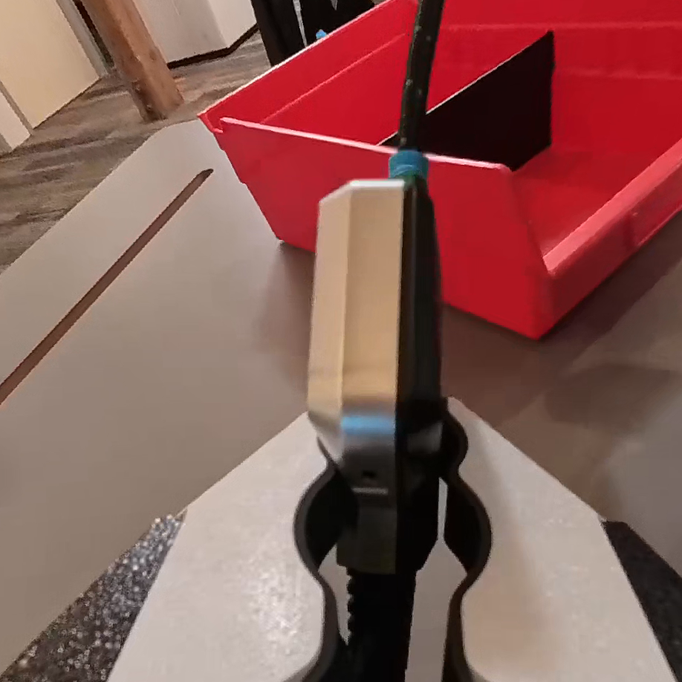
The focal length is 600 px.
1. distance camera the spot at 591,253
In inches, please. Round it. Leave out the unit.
12
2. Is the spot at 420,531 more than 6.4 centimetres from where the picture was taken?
Yes.
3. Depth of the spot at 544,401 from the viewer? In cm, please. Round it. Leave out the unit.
29
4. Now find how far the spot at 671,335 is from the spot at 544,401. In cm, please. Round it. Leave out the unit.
7
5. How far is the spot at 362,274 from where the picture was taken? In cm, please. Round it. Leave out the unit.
8
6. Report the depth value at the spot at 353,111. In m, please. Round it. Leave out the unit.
0.53
